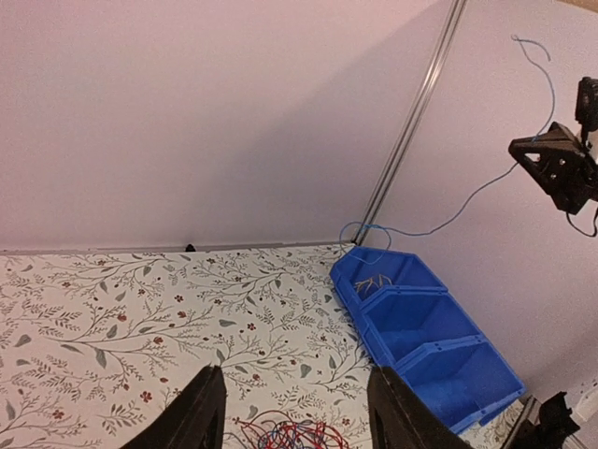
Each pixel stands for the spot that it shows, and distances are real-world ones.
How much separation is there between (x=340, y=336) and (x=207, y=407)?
571 millimetres

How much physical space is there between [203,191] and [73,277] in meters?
0.322

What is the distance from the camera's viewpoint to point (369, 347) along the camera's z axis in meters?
0.564

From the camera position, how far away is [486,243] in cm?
72.1

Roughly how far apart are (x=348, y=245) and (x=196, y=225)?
19.16 inches

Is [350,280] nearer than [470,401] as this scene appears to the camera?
No

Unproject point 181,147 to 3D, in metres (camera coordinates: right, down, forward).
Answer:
(-0.222, -0.141, 0.581)

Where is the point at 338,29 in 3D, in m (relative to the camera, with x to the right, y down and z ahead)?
(0.093, -0.417, 0.610)

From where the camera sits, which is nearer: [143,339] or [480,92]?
[143,339]

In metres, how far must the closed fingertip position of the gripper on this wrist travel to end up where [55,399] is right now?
0.409

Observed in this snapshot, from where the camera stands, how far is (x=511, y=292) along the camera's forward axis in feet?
2.155

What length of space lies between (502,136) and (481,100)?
11.7cm

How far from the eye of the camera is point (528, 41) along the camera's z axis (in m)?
0.586

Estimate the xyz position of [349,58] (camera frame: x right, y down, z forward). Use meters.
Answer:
(0.125, -0.373, 0.666)

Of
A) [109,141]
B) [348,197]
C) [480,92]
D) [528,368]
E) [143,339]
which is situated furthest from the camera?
[348,197]

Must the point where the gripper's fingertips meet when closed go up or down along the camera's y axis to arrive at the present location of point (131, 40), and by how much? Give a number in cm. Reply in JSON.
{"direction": "up", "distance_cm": 34.7}

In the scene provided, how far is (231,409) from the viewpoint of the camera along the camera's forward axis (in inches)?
15.39

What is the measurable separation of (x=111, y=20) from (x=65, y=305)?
470mm

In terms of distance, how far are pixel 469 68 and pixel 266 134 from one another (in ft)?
1.981

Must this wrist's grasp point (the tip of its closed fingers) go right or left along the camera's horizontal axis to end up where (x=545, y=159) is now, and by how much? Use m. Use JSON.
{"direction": "right", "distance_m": 0.276}

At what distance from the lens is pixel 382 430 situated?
79 mm

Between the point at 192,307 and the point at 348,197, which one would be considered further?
the point at 348,197

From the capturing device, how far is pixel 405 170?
927mm

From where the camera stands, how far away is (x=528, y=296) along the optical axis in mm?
620

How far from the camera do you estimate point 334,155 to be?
0.810m

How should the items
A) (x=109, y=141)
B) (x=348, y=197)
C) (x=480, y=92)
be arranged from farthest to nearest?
(x=348, y=197)
(x=480, y=92)
(x=109, y=141)

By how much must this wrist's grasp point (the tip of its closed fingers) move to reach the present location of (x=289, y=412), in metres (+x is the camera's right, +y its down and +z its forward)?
(-0.011, 0.234, 0.323)
